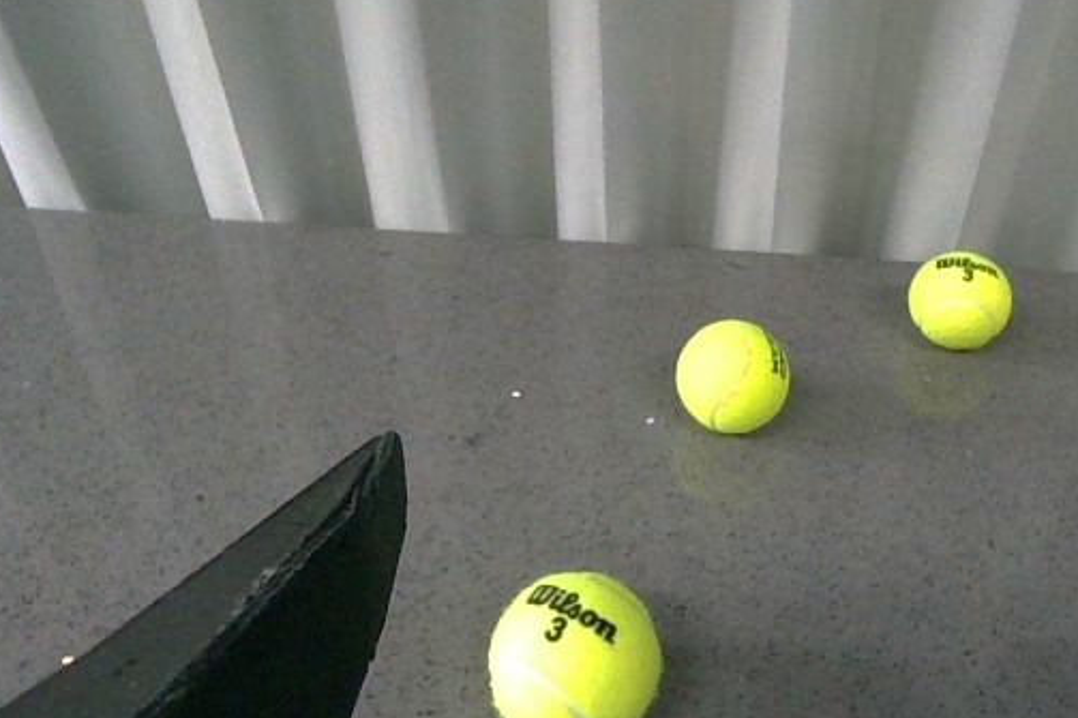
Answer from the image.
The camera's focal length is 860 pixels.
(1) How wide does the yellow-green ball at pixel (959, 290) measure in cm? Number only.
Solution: 6.8
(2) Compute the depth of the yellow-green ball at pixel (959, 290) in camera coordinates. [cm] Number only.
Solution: 57.5
